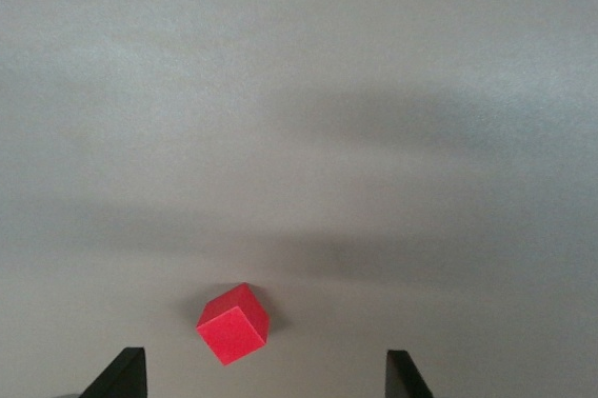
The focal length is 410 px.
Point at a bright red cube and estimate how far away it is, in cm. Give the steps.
Position in the image: (232, 324)
Edge pixels: (206, 344), (261, 306)
Apparent size = sqrt((261 - 206)^2 + (344 - 306)^2) = 67 px
Real size ≈ 4.4 cm
Distance from the camera = focal length * real size / apparent size = 410 * 4.4 / 67 = 26.9 cm
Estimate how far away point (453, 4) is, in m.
0.232
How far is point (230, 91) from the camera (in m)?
0.252
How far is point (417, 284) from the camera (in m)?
0.282
